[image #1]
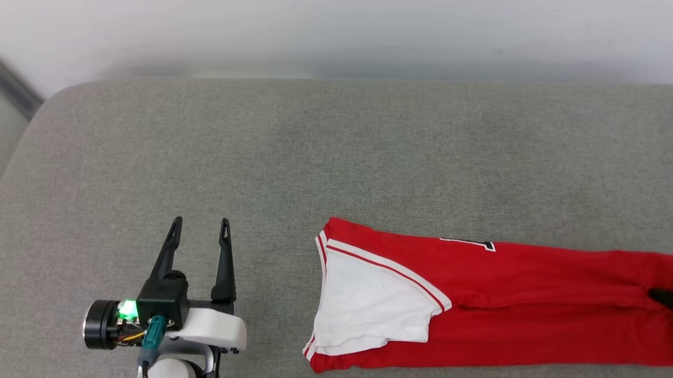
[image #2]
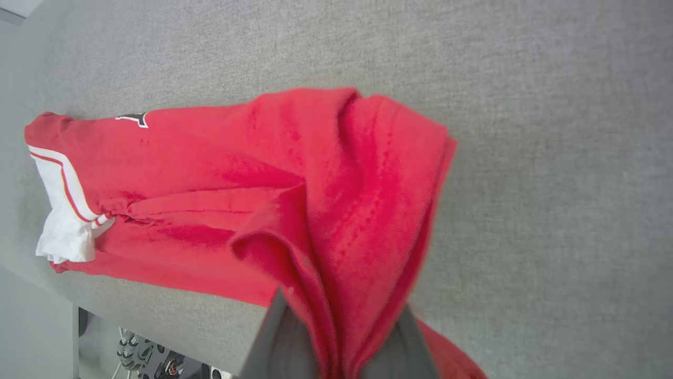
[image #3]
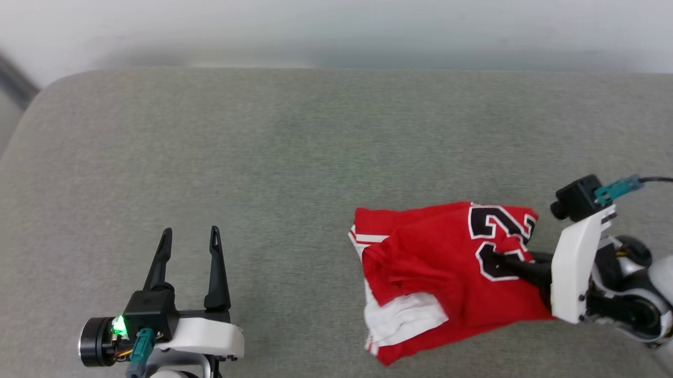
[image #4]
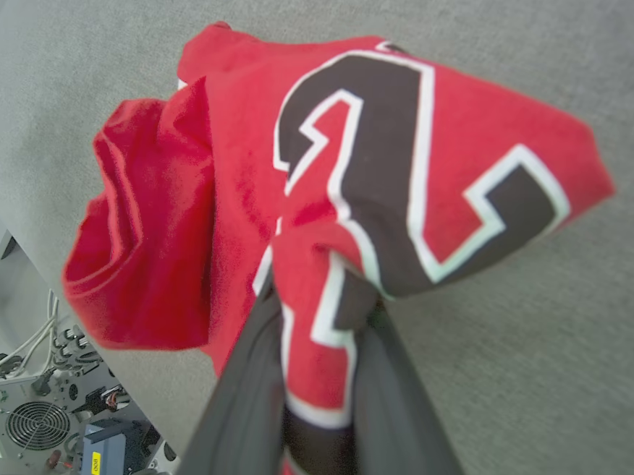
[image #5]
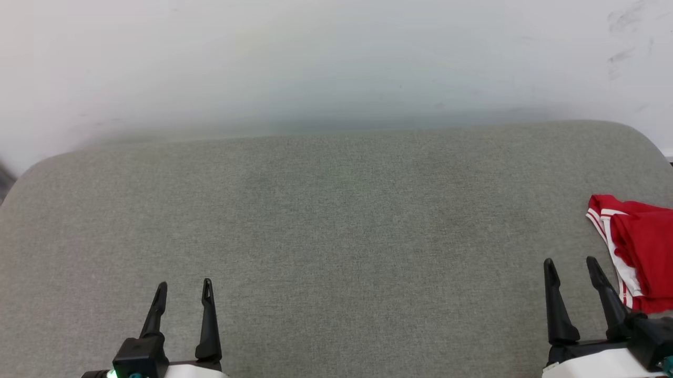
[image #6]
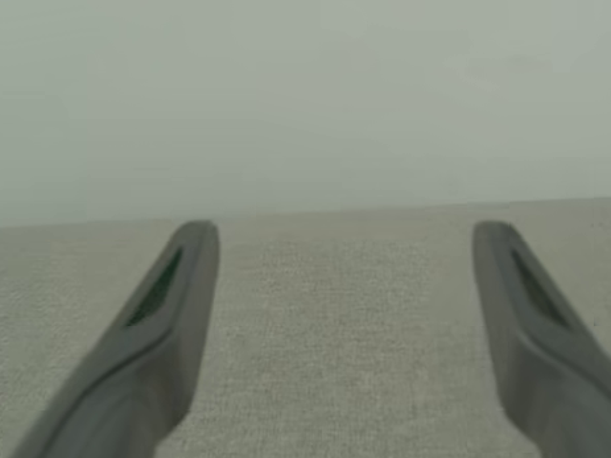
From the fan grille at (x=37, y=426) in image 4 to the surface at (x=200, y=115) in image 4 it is 72.9 centimeters.
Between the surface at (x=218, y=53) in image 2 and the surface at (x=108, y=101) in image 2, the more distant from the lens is the surface at (x=108, y=101) in image 2.
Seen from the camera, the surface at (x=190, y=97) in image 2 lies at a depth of 20.4 centimeters.
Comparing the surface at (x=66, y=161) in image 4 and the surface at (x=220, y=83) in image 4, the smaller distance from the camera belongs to the surface at (x=220, y=83) in image 4.
